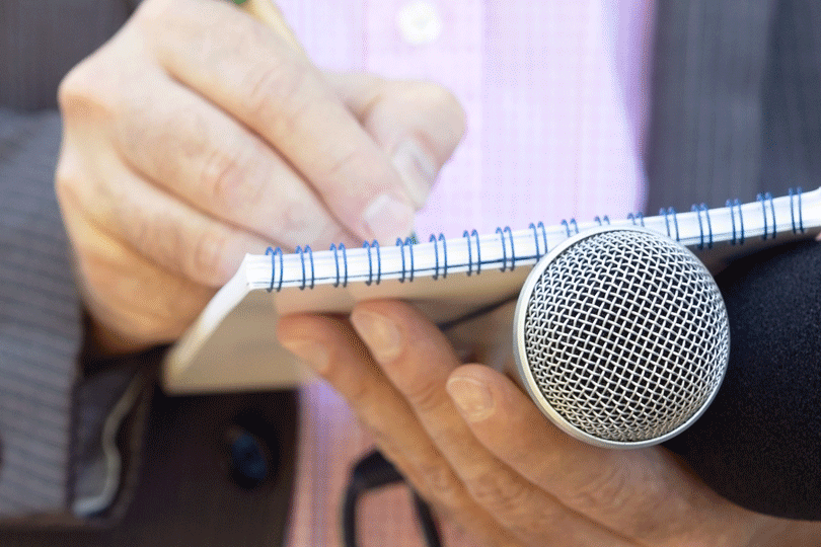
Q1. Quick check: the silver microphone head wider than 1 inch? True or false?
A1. true

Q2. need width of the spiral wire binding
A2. 0.4 inches

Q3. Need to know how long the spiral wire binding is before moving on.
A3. 5.3 inches

